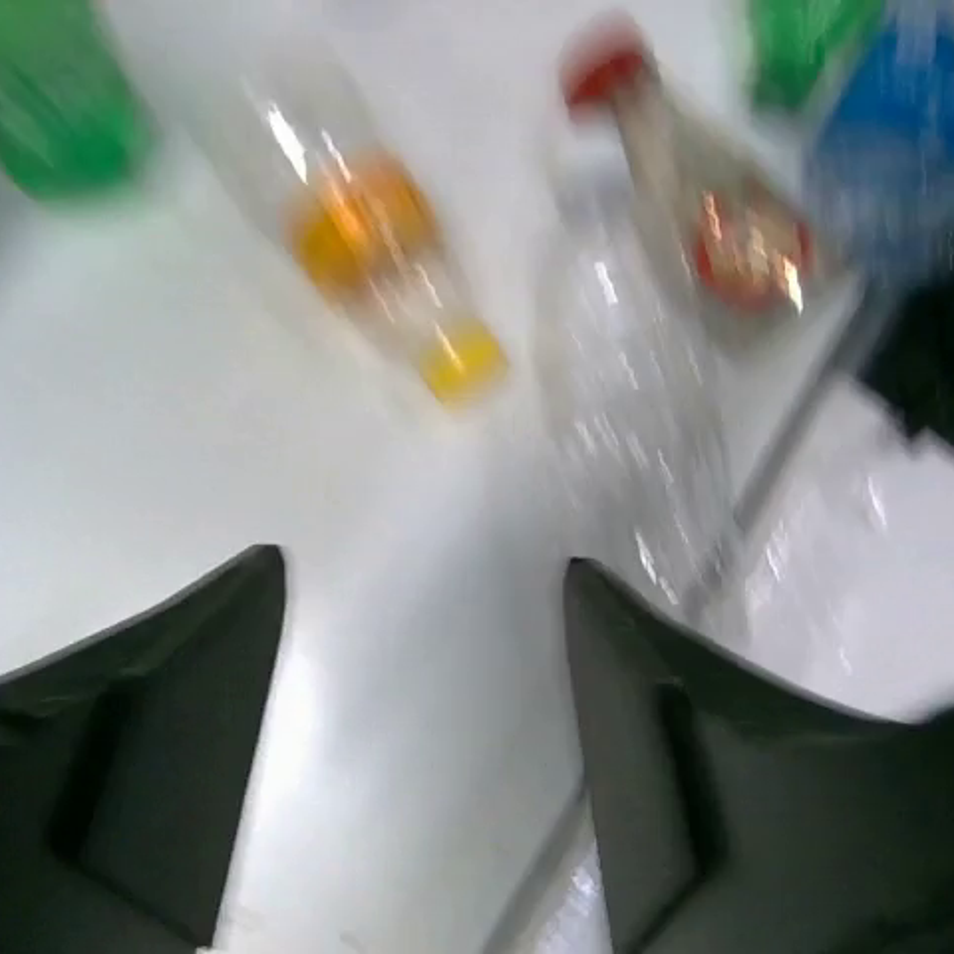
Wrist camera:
How much more forward travel do the fingers need to be level with the green bottle seen at 28,70? -> About 18.9 centimetres.
How far to the left or right of where the gripper is pointing is the green bottle seen at 28,70? -> I'd say 13.7 centimetres left.
